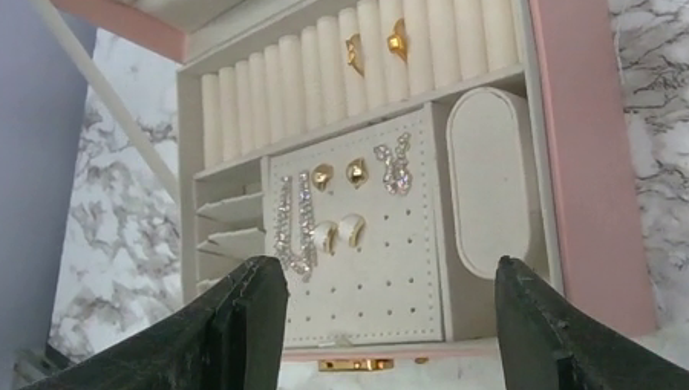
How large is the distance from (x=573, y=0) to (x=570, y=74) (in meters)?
0.04

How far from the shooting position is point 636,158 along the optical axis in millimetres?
284

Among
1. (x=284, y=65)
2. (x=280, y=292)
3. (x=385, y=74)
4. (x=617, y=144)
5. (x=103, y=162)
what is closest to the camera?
(x=280, y=292)

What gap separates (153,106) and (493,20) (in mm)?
387

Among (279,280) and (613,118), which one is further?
(613,118)

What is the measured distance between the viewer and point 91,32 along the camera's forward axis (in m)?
0.70

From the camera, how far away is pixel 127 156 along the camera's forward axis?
604 millimetres

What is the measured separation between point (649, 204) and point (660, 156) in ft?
0.07

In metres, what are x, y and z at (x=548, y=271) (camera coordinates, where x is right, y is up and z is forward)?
(0.071, -0.027, 0.225)

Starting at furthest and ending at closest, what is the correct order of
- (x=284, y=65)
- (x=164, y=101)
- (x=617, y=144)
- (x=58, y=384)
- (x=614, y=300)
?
1. (x=164, y=101)
2. (x=284, y=65)
3. (x=617, y=144)
4. (x=614, y=300)
5. (x=58, y=384)

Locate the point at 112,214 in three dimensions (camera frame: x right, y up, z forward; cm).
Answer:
(-20.5, -1.8, 61.7)

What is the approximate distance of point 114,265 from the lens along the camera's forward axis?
60.6 cm

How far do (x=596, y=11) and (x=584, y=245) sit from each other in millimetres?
114

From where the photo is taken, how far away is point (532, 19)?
240mm

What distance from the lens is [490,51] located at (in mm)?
263

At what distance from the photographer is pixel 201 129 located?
39.5 cm

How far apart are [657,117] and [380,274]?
139mm

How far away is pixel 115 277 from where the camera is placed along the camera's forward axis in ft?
1.97

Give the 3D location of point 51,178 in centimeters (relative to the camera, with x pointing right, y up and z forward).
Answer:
(-29.9, 1.8, 71.4)

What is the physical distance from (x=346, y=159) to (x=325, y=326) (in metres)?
0.08

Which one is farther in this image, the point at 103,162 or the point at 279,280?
the point at 103,162

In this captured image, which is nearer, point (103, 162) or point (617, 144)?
point (617, 144)

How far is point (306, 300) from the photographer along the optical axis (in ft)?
1.02
